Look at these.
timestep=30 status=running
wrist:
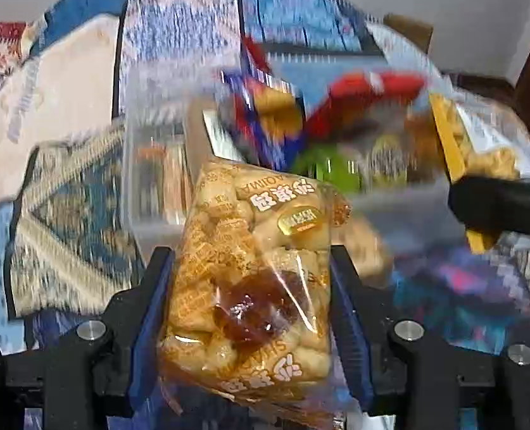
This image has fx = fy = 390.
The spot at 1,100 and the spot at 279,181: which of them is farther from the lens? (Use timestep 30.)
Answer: The spot at 1,100
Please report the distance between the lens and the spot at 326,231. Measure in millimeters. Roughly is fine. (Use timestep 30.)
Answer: 118 mm
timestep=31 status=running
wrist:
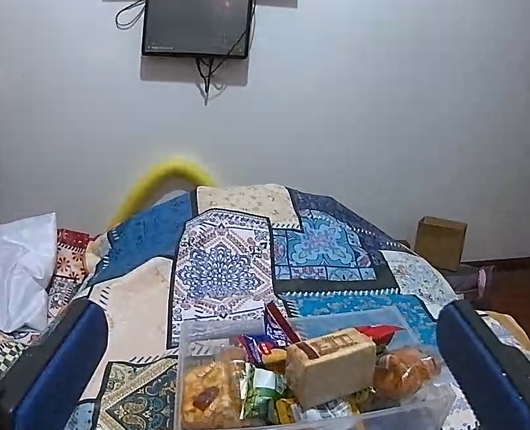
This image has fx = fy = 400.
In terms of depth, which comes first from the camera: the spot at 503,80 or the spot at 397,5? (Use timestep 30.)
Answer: The spot at 397,5
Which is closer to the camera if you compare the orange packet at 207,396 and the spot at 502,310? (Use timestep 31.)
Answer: The orange packet at 207,396
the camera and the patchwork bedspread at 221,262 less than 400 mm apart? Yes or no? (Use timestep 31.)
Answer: No
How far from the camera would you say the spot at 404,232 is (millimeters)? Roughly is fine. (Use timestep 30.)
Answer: 245 mm
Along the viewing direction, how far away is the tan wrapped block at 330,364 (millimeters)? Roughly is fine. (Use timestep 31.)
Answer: 318 mm
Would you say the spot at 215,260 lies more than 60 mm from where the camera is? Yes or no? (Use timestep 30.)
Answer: Yes
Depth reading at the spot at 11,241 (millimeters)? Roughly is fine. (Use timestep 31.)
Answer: 878 mm
